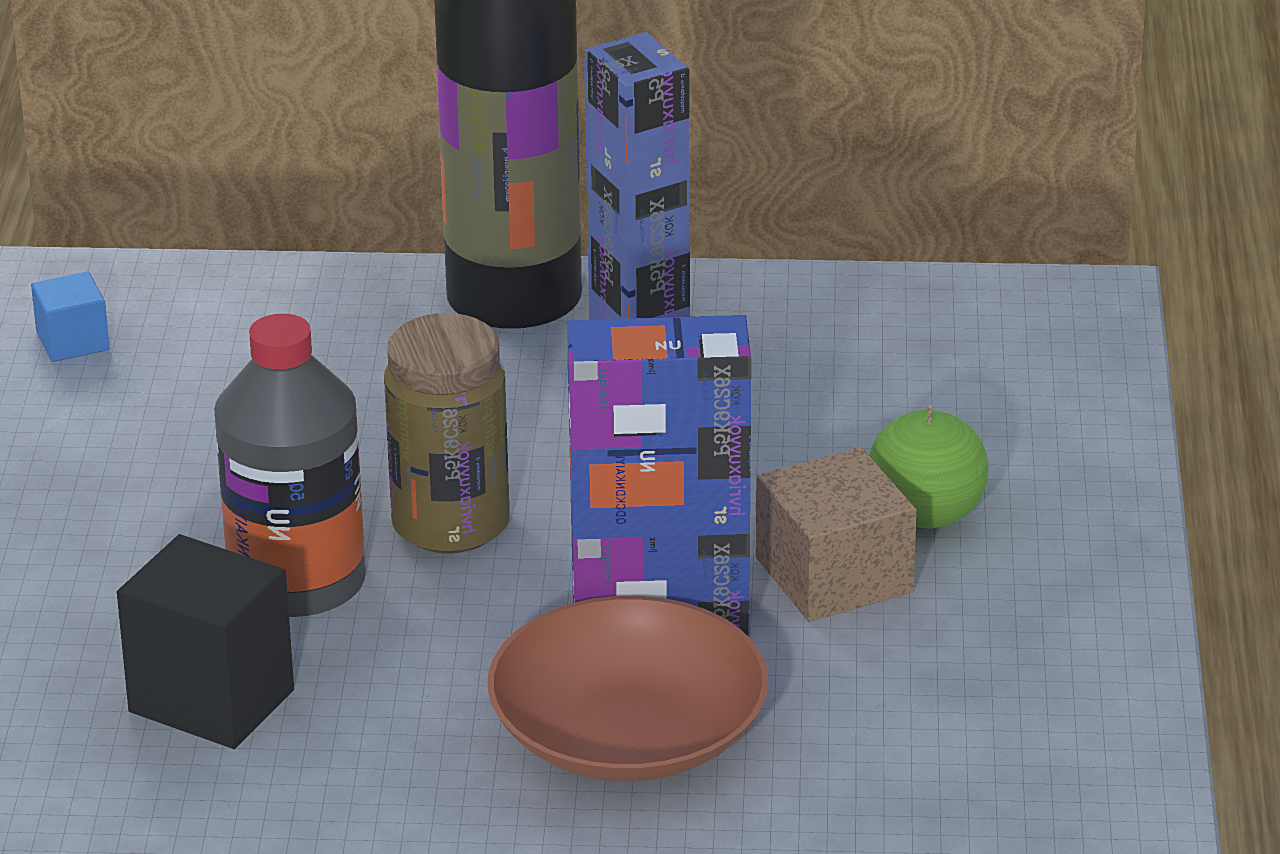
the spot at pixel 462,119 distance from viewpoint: 2.24 m
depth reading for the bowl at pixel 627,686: 2.03 m
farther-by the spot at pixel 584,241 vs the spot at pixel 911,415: 0.61 m
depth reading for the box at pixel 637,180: 2.18 m
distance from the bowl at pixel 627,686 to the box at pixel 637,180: 0.30 m
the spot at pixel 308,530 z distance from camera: 2.06 m
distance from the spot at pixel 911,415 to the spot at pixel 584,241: 0.64 m
